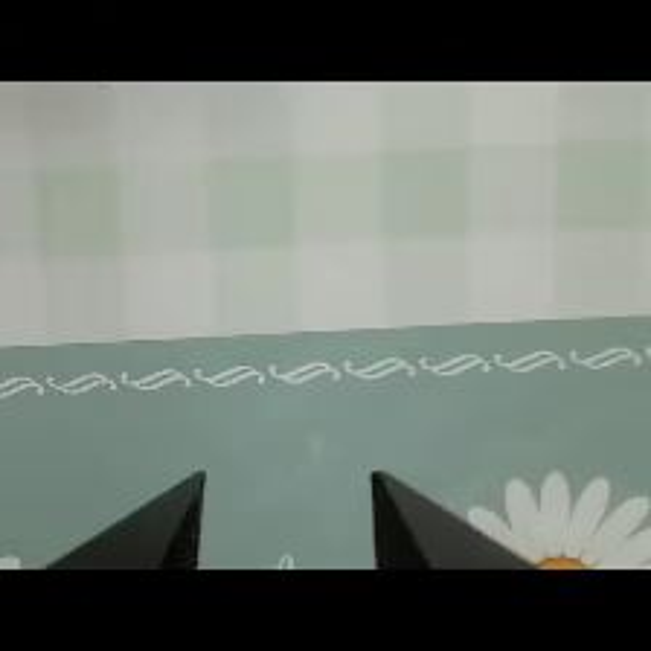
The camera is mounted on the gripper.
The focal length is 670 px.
**distance from point (550, 280) to point (300, 294), in centimetres?**
Close to 12.2 cm.

**Distance of point (300, 294) from the lens, in centimetres?**
32.7 cm, roughly.

**Estimate the distance from the camera to point (463, 306). Use centimetres.**
Its depth is about 32.7 cm.

**what is distance between point (463, 306) and point (161, 129)
Use centimetres.**
Around 16.9 cm, point to point.

